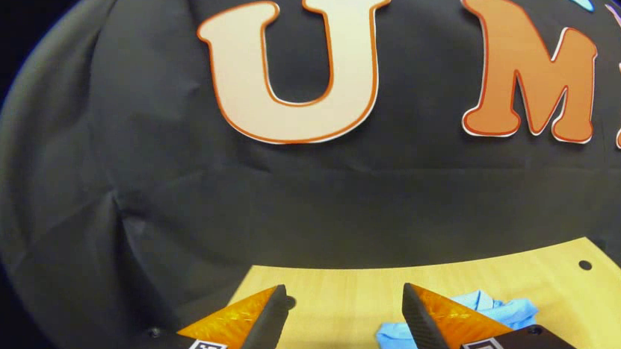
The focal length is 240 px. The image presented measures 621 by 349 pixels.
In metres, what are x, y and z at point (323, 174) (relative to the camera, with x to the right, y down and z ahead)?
(0.025, 0.001, 0.447)

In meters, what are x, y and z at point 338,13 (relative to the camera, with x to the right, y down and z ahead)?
(0.031, -0.290, 0.295)

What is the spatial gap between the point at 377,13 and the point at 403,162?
29.6cm

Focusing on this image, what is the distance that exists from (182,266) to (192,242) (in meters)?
0.09

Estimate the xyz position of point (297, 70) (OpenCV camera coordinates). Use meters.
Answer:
(-0.028, -0.197, 0.364)

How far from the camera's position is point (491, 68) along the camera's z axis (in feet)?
0.90

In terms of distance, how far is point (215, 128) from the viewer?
0.46 metres

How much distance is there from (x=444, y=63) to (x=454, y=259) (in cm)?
53.1

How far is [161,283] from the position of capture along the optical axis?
0.49 meters

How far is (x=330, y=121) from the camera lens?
0.39 m

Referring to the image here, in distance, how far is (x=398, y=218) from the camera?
1.522ft

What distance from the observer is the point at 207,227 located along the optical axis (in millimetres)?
543

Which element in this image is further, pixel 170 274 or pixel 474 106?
pixel 170 274

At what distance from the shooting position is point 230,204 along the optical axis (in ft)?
1.76

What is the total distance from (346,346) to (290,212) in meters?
0.35

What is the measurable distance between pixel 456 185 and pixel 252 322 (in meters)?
0.45

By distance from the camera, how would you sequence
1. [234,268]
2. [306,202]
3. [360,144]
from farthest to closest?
1. [234,268]
2. [306,202]
3. [360,144]

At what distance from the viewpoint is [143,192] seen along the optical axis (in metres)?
0.46

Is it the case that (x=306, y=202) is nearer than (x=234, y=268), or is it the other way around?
(x=306, y=202)

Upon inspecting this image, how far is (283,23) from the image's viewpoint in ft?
1.07

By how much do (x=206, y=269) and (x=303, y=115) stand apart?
0.52 meters

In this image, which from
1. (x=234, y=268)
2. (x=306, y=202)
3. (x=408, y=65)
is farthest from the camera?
(x=234, y=268)
